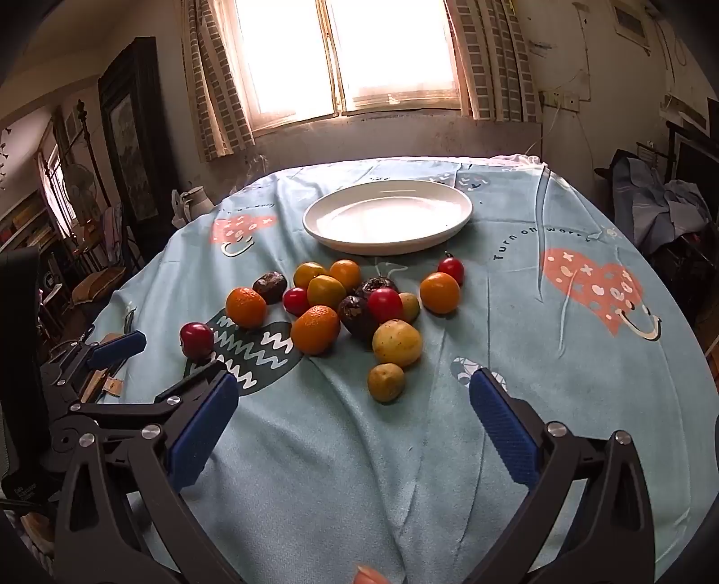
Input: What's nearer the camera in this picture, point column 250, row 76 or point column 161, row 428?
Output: Point column 161, row 428.
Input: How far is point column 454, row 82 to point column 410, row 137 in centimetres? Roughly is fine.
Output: ~34 centimeters.
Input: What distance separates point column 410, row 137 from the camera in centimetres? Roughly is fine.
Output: ~108 centimeters.
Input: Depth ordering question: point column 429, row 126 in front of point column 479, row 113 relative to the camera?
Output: No.
